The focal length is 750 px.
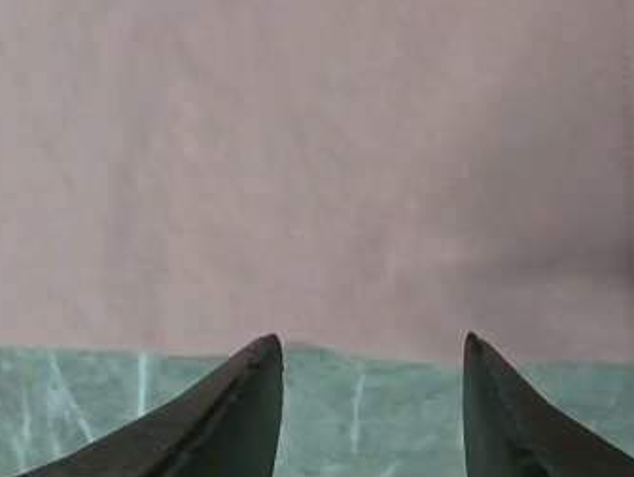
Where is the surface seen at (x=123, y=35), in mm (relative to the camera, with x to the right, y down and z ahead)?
(-50, -53, 202)

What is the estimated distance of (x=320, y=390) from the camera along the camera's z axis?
0.222 meters

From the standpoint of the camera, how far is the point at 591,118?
0.156m

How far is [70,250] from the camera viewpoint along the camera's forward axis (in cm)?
24.5

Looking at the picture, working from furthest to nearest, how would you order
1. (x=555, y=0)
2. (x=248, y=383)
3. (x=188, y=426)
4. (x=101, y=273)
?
(x=101, y=273) → (x=555, y=0) → (x=248, y=383) → (x=188, y=426)

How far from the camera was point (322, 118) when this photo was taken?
18.5 centimetres

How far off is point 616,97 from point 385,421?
0.372ft

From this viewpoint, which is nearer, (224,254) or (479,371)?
(479,371)

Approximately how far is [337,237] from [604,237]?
68 millimetres

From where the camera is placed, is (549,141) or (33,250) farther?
(33,250)

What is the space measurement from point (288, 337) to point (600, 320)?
9.0 centimetres

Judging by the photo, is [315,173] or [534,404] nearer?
[534,404]

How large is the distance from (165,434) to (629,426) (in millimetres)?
131

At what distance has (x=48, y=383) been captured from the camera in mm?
280

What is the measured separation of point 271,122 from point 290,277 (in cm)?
4.4

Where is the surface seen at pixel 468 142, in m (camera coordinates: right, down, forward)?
(0.035, -0.022, 0.171)

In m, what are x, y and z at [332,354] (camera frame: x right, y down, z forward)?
(0.005, 0.034, 0.215)

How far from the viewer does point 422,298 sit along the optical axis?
0.633 ft

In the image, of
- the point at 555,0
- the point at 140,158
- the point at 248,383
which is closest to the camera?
the point at 248,383

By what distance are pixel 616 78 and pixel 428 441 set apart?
4.51 inches

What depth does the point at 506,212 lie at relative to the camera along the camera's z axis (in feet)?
0.568

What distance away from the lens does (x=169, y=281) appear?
0.231 m

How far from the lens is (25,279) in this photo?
261 mm
